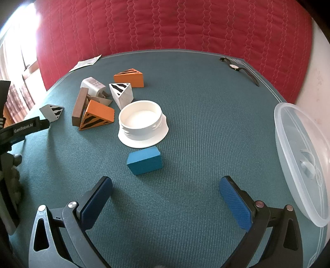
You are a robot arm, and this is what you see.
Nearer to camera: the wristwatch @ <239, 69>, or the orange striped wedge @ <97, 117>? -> the orange striped wedge
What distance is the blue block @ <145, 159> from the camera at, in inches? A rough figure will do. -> about 4 inches
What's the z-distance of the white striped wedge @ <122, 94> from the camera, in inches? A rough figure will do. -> about 6 inches
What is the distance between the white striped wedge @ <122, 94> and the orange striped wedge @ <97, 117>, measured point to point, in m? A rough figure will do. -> about 0.05 metres
